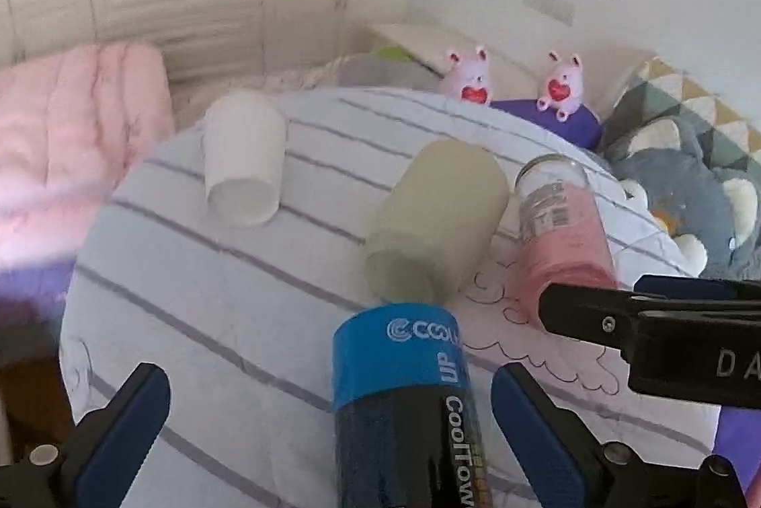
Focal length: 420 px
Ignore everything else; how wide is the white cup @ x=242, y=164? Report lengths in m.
It measures about 0.061 m.
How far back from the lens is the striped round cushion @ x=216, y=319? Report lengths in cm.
It's 24.3 cm away.
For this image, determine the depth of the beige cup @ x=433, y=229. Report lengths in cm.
The depth is 22.9 cm.
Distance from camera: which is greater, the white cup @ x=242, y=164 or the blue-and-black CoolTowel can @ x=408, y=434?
The white cup lies farther out.
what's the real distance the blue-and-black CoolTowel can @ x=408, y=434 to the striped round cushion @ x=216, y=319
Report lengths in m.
0.143 m
